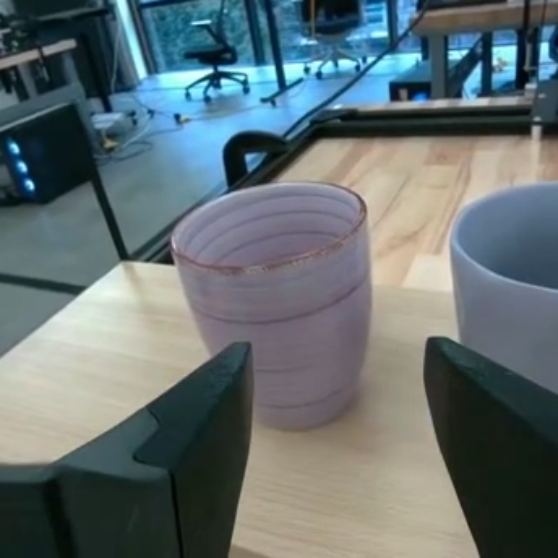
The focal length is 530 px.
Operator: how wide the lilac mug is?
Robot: 8.0 cm
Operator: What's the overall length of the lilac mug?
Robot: 12.1 cm
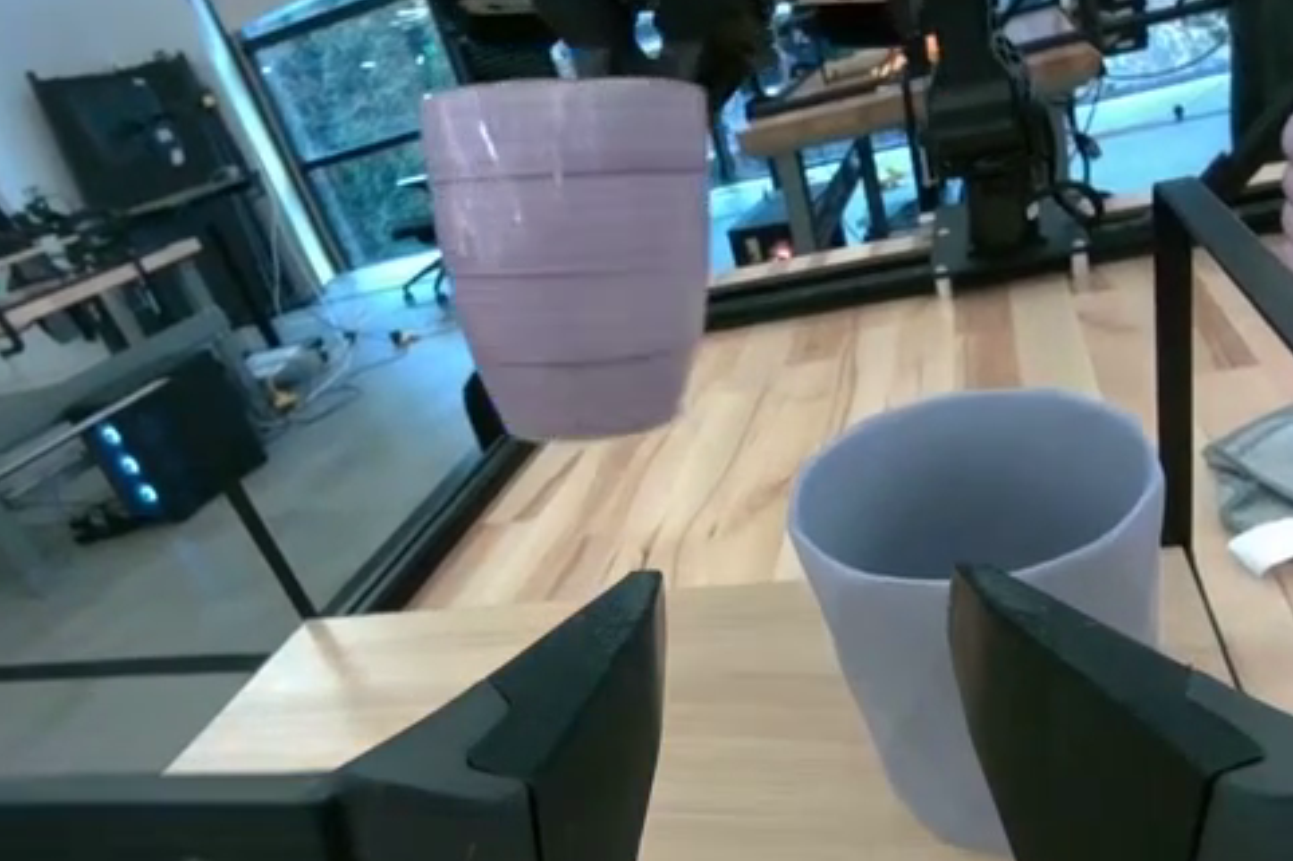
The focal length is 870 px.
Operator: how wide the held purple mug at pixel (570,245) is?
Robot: 7.6 cm
